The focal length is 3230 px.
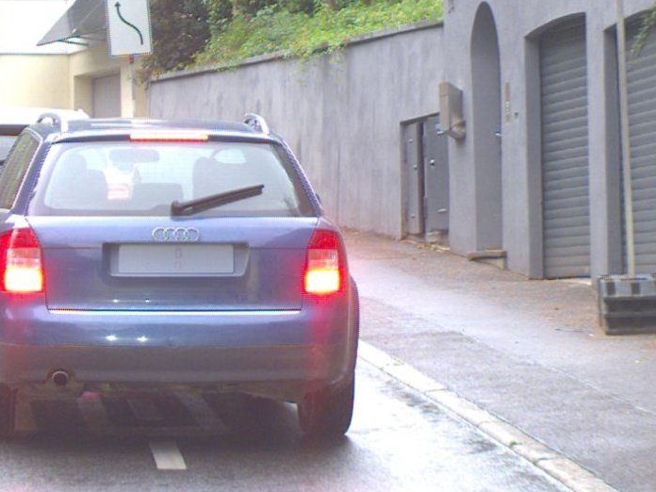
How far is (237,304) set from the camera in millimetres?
13525

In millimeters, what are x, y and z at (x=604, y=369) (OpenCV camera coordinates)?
(1520, 672, 17790)

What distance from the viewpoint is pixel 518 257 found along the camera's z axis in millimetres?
27709

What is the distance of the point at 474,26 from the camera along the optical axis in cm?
2934

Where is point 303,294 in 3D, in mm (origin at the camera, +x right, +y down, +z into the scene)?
(-107, 203, 13586)

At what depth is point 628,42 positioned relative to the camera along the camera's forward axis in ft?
77.5

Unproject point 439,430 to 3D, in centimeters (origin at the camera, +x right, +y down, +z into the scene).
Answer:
(53, 87, 1528)

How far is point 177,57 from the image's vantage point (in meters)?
46.4

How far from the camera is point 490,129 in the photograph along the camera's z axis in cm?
2870

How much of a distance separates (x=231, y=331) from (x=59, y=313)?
0.72 metres

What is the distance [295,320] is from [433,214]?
59.7ft

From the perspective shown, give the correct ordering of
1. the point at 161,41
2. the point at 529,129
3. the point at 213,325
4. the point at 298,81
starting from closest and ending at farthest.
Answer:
the point at 213,325
the point at 529,129
the point at 298,81
the point at 161,41

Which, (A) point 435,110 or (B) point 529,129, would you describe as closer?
(B) point 529,129

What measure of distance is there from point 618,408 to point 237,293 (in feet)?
9.65

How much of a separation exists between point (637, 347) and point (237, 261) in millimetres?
6603

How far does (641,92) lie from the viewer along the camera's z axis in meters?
20.4

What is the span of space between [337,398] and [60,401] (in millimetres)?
1173

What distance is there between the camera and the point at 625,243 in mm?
23902

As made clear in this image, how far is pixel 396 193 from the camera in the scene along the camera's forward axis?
108 feet

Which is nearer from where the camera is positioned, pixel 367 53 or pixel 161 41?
pixel 367 53

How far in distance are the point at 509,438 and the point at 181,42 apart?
98.2 ft

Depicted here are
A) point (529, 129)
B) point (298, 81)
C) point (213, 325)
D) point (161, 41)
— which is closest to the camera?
point (213, 325)

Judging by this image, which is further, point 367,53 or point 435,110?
point 367,53
